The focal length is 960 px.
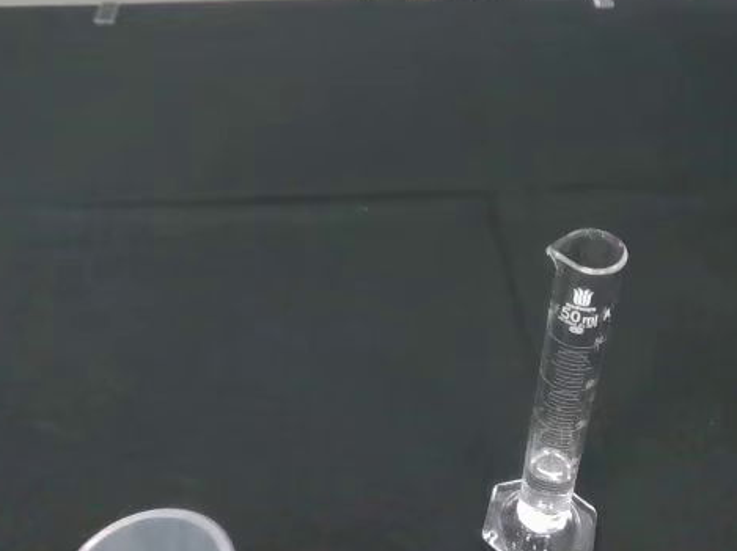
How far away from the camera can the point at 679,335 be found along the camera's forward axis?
2.037 feet

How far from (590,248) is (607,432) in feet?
0.68

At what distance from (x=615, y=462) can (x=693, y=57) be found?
477 mm

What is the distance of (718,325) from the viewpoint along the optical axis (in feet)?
2.06

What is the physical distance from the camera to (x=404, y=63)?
879 millimetres

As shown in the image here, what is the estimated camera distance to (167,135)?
79.8cm

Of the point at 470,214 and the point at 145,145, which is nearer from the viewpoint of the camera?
the point at 470,214

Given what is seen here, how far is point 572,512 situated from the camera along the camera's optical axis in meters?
0.51

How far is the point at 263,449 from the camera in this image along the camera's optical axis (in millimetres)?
557

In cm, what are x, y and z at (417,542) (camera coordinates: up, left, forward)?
(-14.1, -2.6, 51.2)

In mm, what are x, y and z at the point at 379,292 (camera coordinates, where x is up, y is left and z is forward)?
(-12, -8, 653)

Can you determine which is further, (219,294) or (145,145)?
(145,145)

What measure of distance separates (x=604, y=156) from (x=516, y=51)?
177mm

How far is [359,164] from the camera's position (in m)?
0.76

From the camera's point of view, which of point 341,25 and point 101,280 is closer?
point 101,280

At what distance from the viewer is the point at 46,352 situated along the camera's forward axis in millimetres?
617

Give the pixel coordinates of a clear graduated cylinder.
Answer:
(566,412)

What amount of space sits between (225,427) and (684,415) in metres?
0.27
